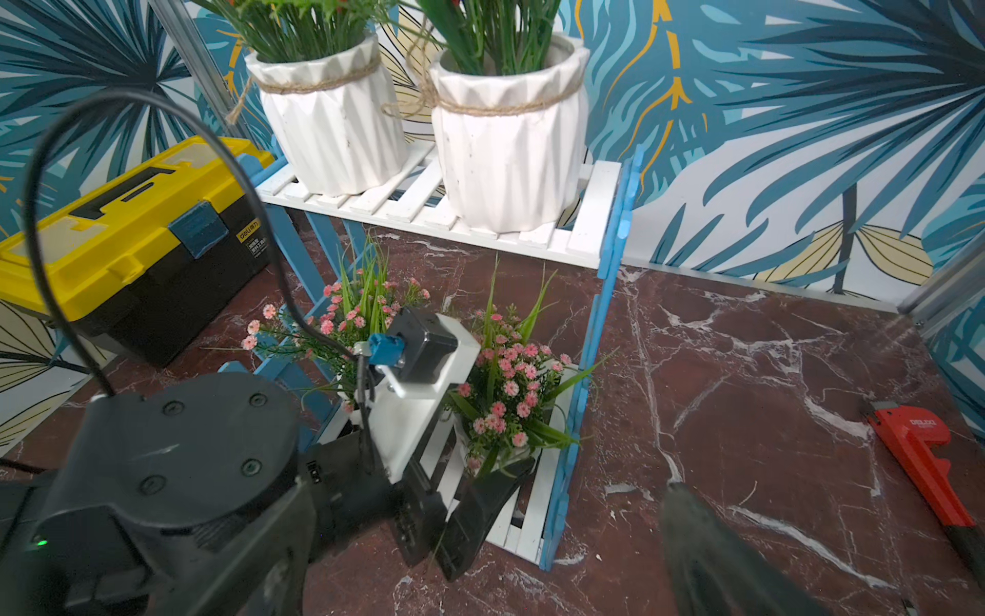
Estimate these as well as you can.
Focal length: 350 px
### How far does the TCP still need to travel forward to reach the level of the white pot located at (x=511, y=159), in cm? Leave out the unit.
13.2

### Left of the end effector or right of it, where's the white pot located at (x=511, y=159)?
right

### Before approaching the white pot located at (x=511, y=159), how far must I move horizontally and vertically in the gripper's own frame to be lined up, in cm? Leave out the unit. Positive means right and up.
[1.2, 7.1]

